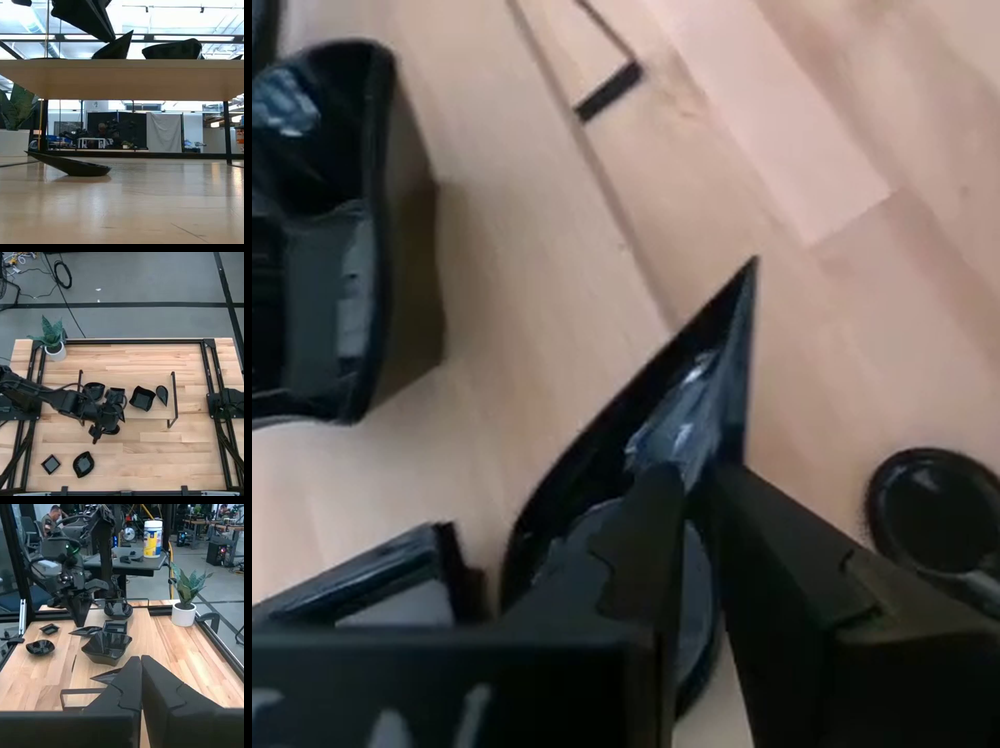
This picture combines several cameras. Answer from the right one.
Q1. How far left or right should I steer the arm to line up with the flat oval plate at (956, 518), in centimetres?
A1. With respect to the gripper tips, the lateral displacement of the flat oval plate at (956, 518) is 10.2 cm to the right.

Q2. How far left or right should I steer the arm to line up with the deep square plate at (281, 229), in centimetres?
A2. With respect to the gripper tips, the lateral displacement of the deep square plate at (281, 229) is 11.4 cm to the left.

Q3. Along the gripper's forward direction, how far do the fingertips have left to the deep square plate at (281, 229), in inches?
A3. The forward offset of the deep square plate at (281, 229) from the gripper's fingertips along the approach axis is 3.9 in.

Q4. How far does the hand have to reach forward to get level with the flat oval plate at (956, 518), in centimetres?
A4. Moving straight along its axis, the tool tip reaches the level of the flat oval plate at (956, 518) after 11.0 cm.

